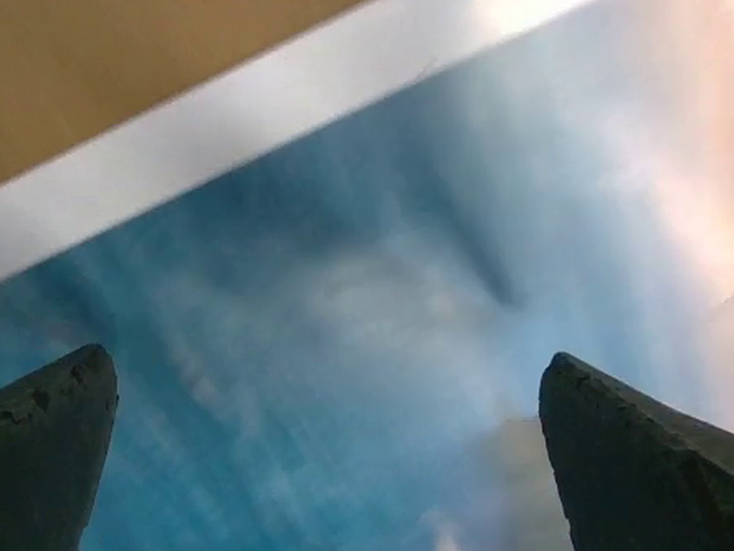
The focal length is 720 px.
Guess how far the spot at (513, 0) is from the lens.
13.3 centimeters.
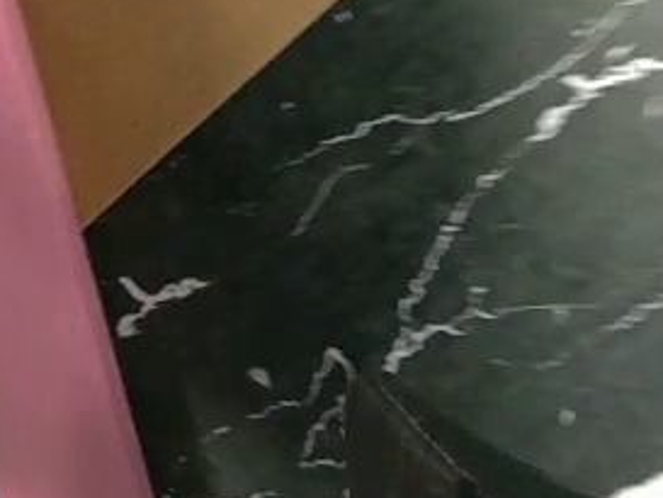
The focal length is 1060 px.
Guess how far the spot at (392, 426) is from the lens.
12.0 centimeters.
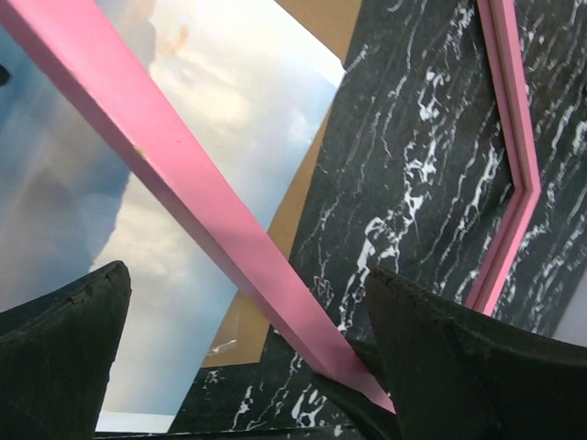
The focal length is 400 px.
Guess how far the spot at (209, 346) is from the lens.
28.7 centimeters.
